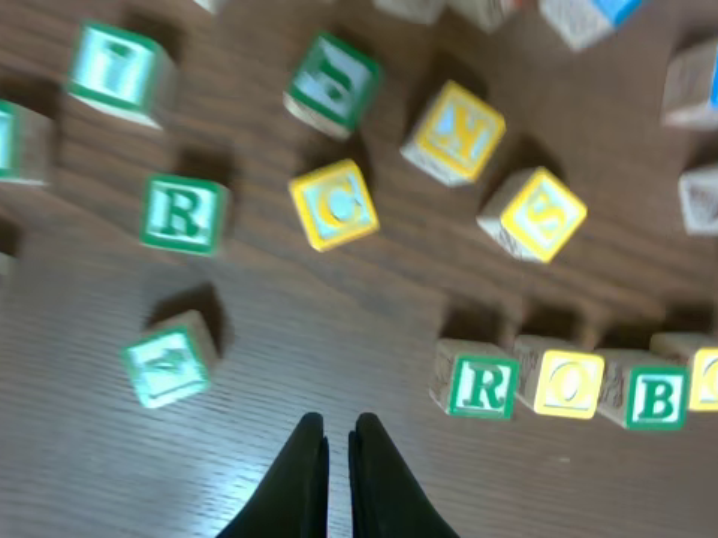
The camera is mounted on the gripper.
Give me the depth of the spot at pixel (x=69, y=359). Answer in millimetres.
Maybe 222 mm.
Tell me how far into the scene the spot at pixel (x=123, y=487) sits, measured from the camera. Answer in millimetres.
Estimated at 231 mm.
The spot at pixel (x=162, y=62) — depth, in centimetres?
It's about 19.5 cm away.
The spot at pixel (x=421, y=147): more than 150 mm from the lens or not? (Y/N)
Y
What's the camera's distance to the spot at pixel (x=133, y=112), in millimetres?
191 mm from the camera.
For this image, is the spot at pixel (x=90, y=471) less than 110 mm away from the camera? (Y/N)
N
